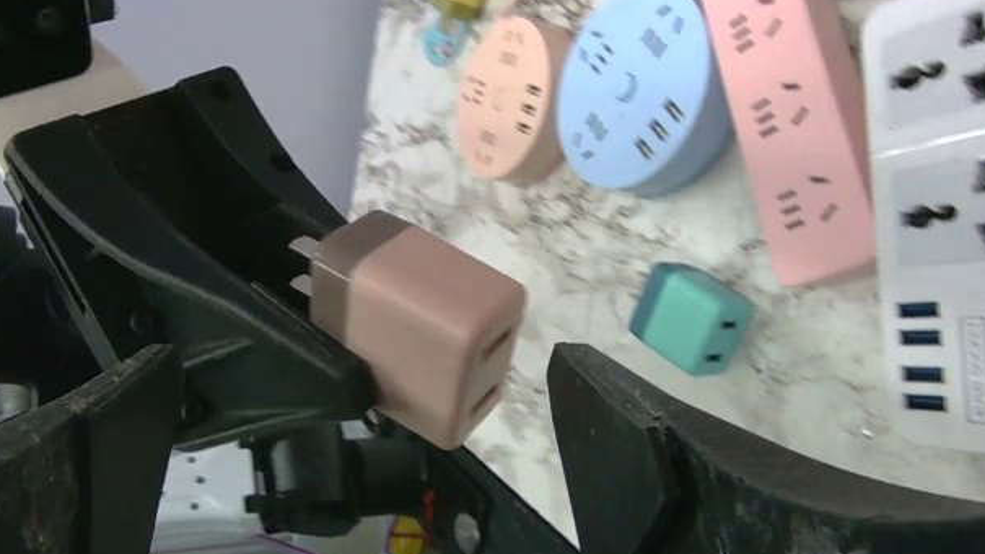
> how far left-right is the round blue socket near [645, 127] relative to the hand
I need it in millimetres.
Right 133 millimetres
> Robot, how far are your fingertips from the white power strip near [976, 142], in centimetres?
22 centimetres
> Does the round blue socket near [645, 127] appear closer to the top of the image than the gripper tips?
Yes
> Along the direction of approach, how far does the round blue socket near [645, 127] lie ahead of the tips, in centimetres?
20 centimetres
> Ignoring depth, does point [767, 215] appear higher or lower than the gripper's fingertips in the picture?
Higher
